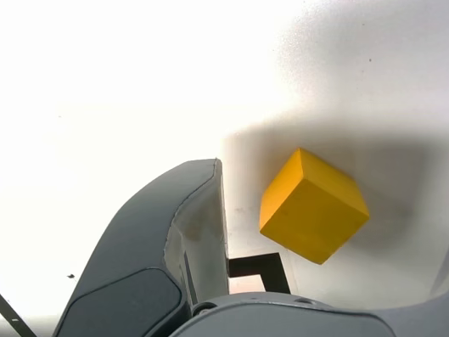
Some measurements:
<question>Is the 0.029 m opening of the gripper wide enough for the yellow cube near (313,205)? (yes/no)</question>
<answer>No</answer>
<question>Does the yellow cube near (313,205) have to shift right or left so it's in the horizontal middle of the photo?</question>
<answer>left</answer>
